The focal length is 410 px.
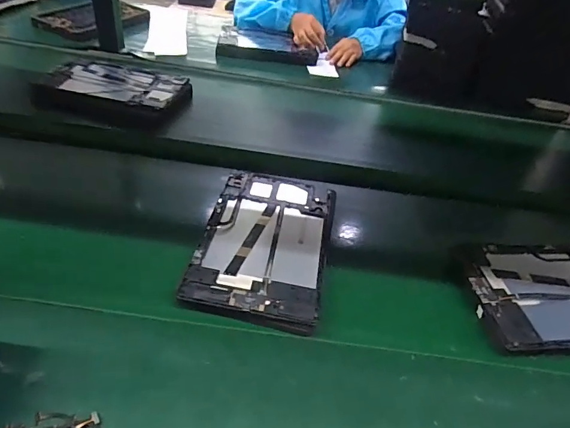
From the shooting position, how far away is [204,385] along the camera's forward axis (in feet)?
1.269

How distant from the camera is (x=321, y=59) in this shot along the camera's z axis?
1024 millimetres

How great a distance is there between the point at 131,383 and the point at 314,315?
0.189 meters

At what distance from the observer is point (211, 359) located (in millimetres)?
407

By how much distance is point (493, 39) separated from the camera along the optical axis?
909mm

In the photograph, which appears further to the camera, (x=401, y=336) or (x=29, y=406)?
(x=401, y=336)

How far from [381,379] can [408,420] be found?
0.043 metres

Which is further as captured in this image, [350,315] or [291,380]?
[350,315]

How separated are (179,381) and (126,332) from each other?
0.267 feet

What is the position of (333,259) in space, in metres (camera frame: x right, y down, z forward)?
(0.062, 0.058, 0.525)

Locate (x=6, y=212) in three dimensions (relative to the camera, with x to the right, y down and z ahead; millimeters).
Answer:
(-535, -3, 788)

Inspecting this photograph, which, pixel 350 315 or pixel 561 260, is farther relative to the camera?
pixel 561 260

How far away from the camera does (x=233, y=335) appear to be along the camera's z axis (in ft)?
1.384

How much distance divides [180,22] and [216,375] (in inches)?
40.16

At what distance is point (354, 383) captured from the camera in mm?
399

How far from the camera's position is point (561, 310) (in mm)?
484

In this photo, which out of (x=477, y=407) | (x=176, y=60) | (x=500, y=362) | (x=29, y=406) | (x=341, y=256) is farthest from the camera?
(x=176, y=60)

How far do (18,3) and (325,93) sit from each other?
0.875 meters

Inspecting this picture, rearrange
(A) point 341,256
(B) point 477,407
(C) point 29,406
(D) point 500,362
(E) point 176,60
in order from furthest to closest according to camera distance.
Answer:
(E) point 176,60
(A) point 341,256
(D) point 500,362
(B) point 477,407
(C) point 29,406

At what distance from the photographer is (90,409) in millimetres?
360

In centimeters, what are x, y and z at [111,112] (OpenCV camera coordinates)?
(-31.6, -18.4, 74.5)

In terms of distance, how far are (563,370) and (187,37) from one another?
1.023 m

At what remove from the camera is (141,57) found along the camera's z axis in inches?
36.47
